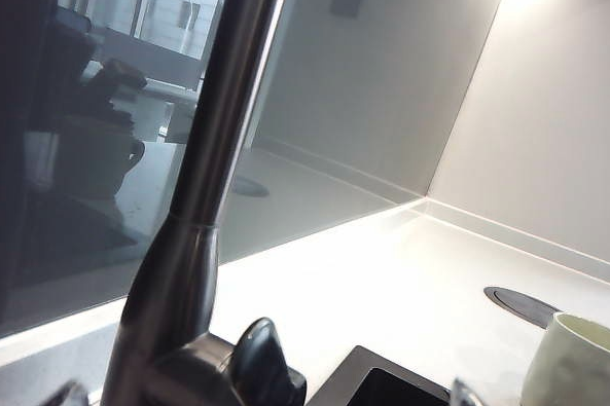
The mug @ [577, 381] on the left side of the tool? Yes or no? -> no
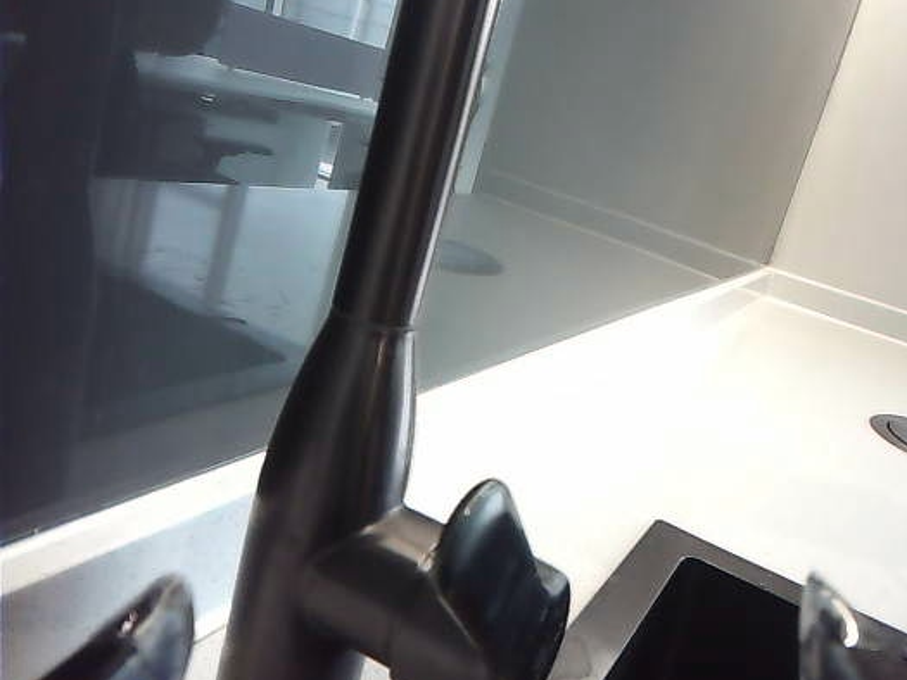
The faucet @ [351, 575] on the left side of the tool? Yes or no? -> yes
